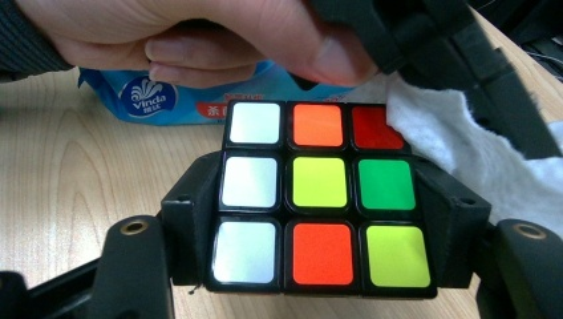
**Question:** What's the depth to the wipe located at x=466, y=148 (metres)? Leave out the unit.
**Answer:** 0.09

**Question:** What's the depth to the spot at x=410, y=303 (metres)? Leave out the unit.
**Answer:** 0.17

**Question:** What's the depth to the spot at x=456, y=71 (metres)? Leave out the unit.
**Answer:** 0.07

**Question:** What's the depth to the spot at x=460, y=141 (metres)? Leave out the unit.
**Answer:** 0.09

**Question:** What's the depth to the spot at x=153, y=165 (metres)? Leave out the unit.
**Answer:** 0.19

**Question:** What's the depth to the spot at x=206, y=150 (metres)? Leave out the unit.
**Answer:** 0.20

